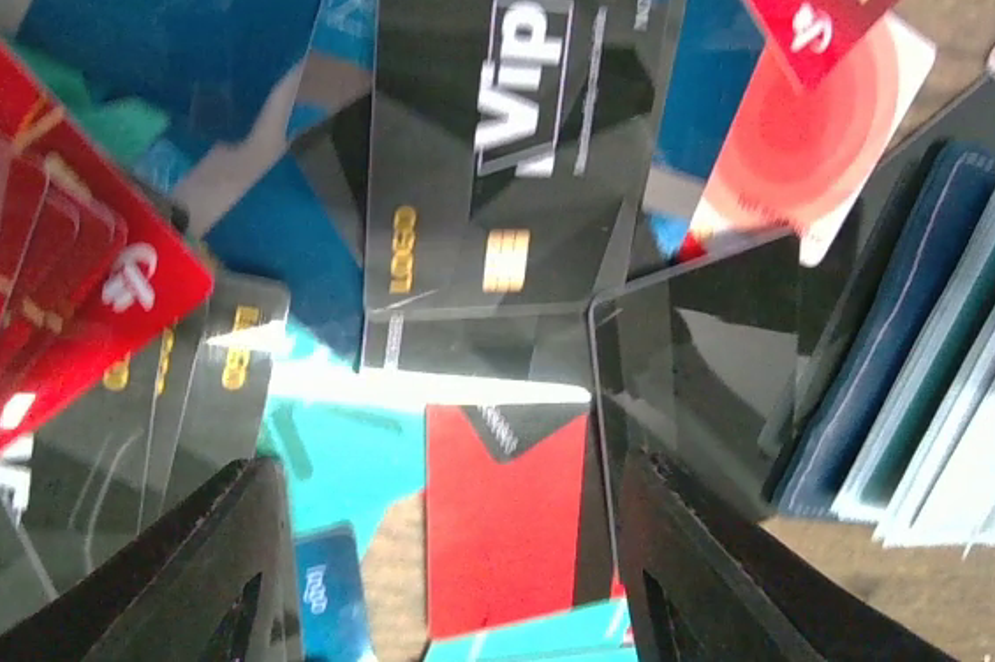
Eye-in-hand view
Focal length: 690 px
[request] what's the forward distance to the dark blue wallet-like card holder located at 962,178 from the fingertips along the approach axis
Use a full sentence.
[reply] Moving straight along its axis, the tool tip reaches the level of the dark blue wallet-like card holder located at 962,178 after 8.2 centimeters.
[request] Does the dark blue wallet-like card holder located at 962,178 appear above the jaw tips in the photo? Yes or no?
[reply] Yes.
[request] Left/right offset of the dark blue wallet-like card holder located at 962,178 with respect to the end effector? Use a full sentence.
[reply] I need to move sideways to line up with the dark blue wallet-like card holder located at 962,178, and the move is 12.2 centimeters to the right.
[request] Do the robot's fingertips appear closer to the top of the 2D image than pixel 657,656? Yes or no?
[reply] Yes.
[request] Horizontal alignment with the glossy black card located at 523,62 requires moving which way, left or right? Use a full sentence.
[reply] Aligning the TCP with the glossy black card located at 523,62 requires a shift to the right.
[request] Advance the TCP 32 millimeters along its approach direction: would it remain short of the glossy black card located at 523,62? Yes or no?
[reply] Yes
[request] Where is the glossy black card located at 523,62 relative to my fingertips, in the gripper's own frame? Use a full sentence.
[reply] The fingertips will meet the glossy black card located at 523,62 after a gripper-frame move of 1.3 centimeters to the right, 4.9 centimeters up and 5.4 centimeters forward.
